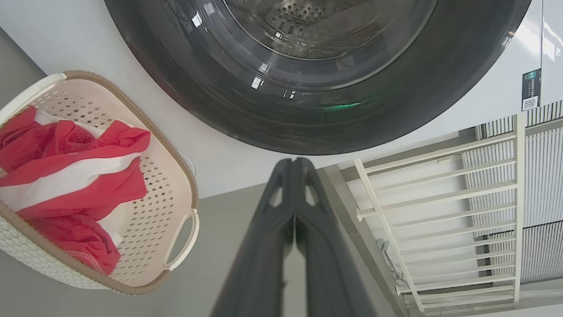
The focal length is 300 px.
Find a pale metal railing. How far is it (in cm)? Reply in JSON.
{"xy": [440, 197], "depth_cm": 175.1}
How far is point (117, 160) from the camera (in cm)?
38.8
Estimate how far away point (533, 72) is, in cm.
41.1
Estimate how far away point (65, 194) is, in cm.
34.7
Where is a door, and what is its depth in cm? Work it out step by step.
Pixel: (147, 26)
Opposite edges: (118, 29), (516, 29)
Span in the image = 516 - 118 = 398 px
Actual span ~ 49.7 cm
Depth = focal length * actual span / span in the image = 300 * 49.7 / 398 = 37.5 cm
